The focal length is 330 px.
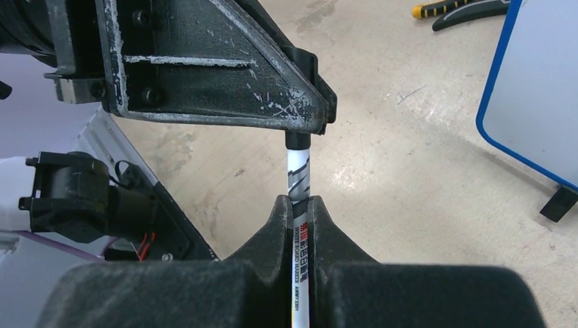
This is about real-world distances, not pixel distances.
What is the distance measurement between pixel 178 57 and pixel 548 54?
199 mm

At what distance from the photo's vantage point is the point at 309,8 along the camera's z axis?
0.445 metres

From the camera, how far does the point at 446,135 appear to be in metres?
0.299

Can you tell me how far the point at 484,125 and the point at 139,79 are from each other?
248 millimetres

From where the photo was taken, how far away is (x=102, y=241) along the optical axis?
0.486 meters

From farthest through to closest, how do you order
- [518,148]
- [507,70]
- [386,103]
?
[386,103] > [518,148] > [507,70]

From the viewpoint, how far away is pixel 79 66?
131 mm

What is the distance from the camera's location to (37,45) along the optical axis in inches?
6.50

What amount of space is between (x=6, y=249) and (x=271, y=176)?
0.502 metres

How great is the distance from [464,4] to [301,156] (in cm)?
29.6

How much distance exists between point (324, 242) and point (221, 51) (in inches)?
3.24

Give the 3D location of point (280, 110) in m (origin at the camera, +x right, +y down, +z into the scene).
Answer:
(-0.003, -0.020, 0.126)

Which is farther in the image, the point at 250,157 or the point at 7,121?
the point at 7,121

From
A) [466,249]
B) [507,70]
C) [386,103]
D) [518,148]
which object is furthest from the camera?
[386,103]

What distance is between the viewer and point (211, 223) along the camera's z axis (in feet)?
1.347

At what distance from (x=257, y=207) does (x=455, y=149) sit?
0.719 feet

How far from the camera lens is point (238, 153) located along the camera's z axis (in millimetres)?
426

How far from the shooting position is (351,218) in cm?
32.1

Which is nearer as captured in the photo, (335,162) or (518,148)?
(518,148)

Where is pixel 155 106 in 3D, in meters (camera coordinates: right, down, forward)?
(-0.056, -0.024, 0.141)

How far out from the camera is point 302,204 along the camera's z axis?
0.138 metres

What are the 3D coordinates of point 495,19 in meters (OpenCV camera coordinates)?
(0.203, -0.142, 0.310)

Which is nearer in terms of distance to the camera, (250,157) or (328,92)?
(328,92)
